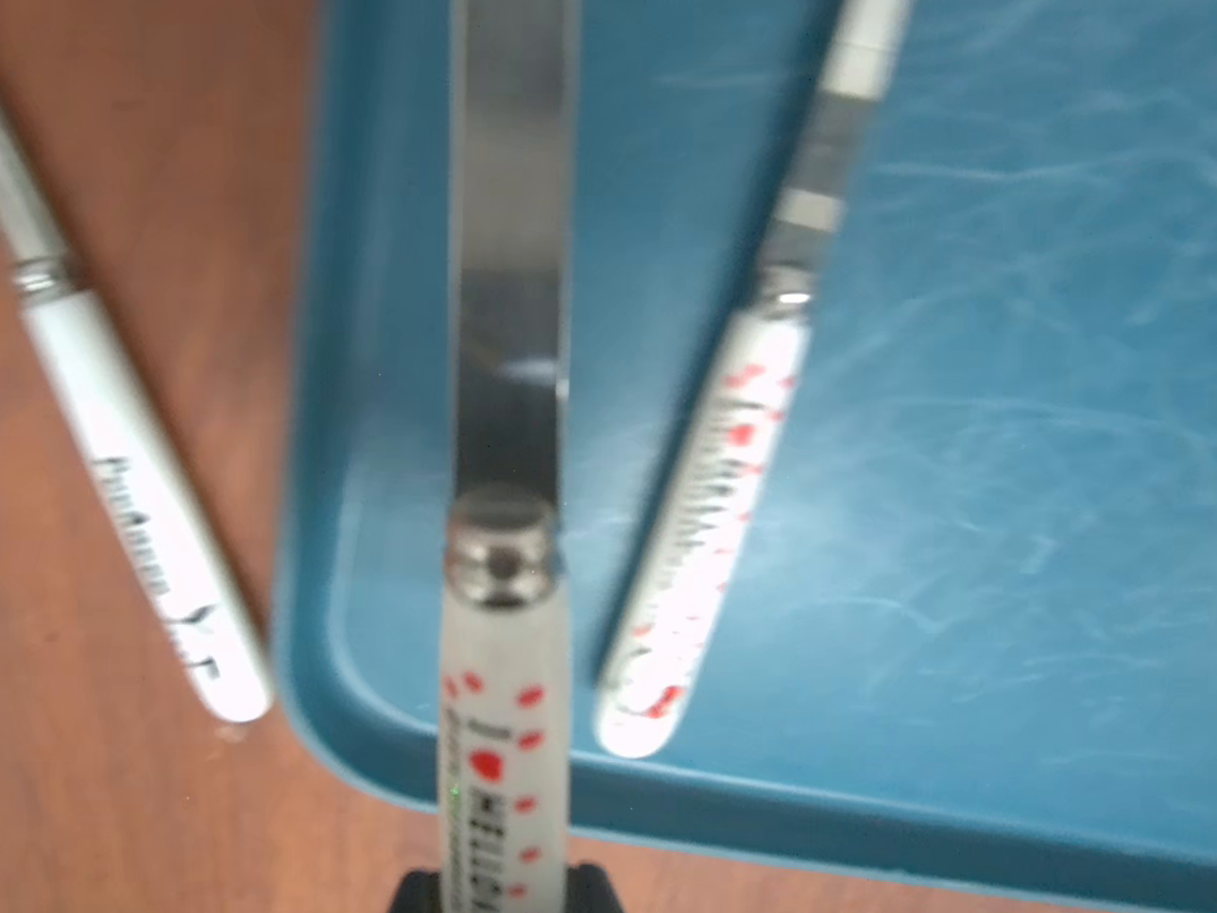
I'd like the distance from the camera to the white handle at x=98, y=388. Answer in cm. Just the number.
11.1
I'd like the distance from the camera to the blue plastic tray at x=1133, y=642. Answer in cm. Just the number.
14.2
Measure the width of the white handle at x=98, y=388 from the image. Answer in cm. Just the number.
1.4
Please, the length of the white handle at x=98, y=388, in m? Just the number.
0.077
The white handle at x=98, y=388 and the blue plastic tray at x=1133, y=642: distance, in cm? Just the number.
19.4
